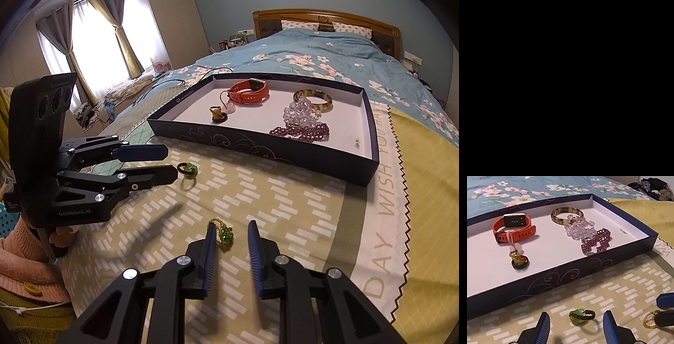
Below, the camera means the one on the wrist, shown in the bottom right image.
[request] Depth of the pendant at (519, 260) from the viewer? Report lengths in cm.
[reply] I'd estimate 18.9 cm.
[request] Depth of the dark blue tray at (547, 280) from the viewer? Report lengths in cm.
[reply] I'd estimate 16.0 cm.
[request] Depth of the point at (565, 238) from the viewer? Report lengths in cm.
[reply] I'd estimate 24.9 cm.
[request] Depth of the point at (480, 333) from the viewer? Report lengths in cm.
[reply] I'd estimate 12.5 cm.
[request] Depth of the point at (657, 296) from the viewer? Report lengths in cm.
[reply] I'd estimate 17.0 cm.
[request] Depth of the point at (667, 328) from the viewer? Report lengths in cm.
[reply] I'd estimate 13.7 cm.
